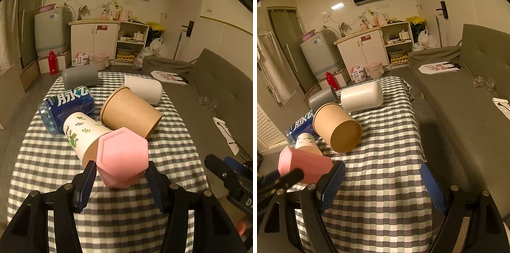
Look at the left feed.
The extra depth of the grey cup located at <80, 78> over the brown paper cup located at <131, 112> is 0.111 m.
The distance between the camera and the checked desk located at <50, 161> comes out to 0.177 m.
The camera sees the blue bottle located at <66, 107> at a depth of 0.196 m.
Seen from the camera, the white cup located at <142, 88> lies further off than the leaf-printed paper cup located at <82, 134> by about 0.124 m.
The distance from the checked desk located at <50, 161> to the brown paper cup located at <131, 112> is 0.166 m.
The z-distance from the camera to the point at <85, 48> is 1.510 m.
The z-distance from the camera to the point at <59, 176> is 0.163 m.
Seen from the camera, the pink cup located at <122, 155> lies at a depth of 0.104 m.
